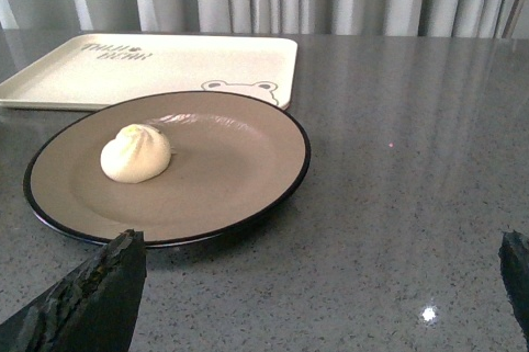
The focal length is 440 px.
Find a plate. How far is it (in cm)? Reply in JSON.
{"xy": [224, 174], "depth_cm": 37.4}
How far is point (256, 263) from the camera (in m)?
0.31
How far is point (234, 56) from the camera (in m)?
0.68
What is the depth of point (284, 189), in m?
0.32
